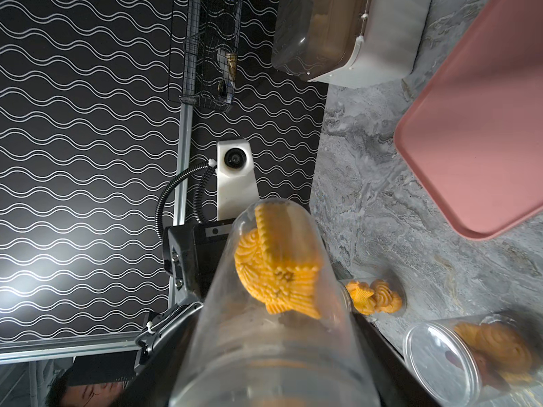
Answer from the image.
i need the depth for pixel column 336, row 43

About 13.2 inches.

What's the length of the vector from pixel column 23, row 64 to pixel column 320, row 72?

About 25.5 inches.

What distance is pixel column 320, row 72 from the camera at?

About 16.5 inches.

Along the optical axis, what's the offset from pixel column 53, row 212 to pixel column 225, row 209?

About -13.1 inches.

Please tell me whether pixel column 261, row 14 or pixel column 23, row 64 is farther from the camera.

Pixel column 261, row 14.

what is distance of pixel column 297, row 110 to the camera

About 28.2 inches.

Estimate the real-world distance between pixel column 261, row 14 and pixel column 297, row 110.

About 10.2 inches.

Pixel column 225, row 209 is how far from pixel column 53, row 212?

About 23.6 inches.

